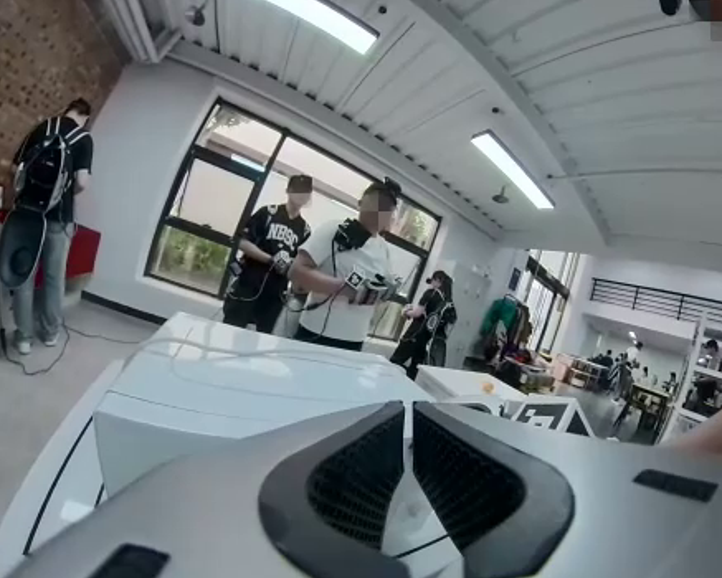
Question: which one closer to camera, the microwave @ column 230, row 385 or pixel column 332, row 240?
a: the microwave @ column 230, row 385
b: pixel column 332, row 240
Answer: a: the microwave @ column 230, row 385

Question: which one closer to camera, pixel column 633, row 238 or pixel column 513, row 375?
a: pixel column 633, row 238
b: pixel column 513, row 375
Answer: a: pixel column 633, row 238

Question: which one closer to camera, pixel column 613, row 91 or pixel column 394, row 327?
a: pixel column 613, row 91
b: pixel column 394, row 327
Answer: a: pixel column 613, row 91

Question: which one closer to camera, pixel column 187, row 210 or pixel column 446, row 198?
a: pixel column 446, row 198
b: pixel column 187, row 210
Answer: b: pixel column 187, row 210

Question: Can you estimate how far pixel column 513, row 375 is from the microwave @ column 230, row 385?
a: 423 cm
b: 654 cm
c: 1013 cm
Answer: a: 423 cm

